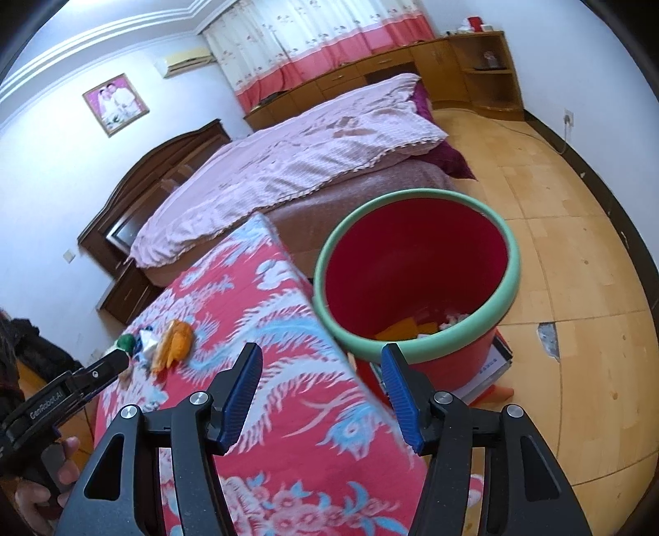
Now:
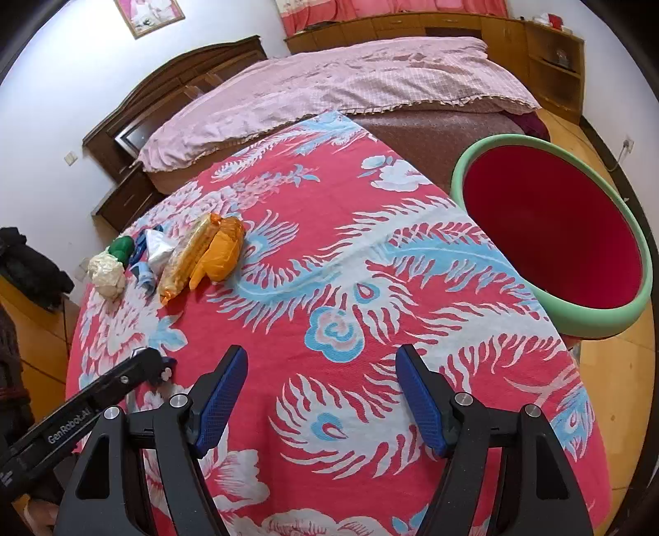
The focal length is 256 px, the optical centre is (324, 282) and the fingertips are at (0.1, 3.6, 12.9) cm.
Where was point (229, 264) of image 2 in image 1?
[183, 350]
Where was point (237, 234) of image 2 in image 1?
[186, 333]
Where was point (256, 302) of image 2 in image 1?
[197, 370]
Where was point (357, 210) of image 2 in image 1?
[246, 307]
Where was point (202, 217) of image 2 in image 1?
[171, 321]
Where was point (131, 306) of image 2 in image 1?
[138, 381]
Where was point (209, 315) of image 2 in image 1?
[178, 381]
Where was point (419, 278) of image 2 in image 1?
[265, 347]
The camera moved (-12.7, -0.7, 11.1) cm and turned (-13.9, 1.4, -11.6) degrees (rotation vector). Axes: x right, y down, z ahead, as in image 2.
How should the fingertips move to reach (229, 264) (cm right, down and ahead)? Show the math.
Match in image 1: (183, 350)
Lens distortion: too large to triangulate
Estimated depth ≈ 18.1 cm
Right of the camera ≈ -7.0 cm
Down from the camera ≈ -1.3 cm
From the fingertips = (right, down, depth) - fingertips = (-7.0, -1.3, 18.1) - (0.1, 3.6, 12.9) = (-7.1, -4.9, 5.2) cm
Would the fingertips close on that exact spot? no
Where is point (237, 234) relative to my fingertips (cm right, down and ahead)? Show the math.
Match in image 1: (186, 333)
Lens distortion: too large to triangulate
Estimated depth ≈ 19.1 cm
Right of the camera ≈ -6.8 cm
Down from the camera ≈ -3.7 cm
From the fingertips = (right, down, depth) - fingertips = (-6.8, -3.7, 19.1) - (0.1, 3.6, 12.9) = (-6.9, -7.3, 6.2) cm
Would the fingertips close on that exact spot? no
